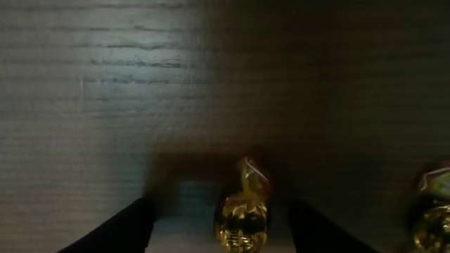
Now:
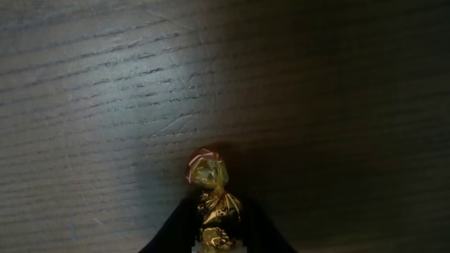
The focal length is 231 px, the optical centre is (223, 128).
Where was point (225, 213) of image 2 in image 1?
moved
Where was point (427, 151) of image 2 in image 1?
out of view
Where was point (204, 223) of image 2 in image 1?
moved
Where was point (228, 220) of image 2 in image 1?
moved
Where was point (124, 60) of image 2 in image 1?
[397, 54]
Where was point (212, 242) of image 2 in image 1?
moved
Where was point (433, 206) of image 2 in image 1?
out of view
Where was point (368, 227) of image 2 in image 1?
out of view
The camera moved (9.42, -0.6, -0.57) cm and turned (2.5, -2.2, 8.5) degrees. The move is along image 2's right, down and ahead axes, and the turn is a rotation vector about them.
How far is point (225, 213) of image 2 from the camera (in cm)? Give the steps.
Match in image 1: it moved, so can't triangulate
Depth by eye ≈ 8.1 cm
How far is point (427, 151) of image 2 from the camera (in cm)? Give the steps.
Match in image 1: out of view, so can't triangulate
Depth by eye ≈ 9.6 cm
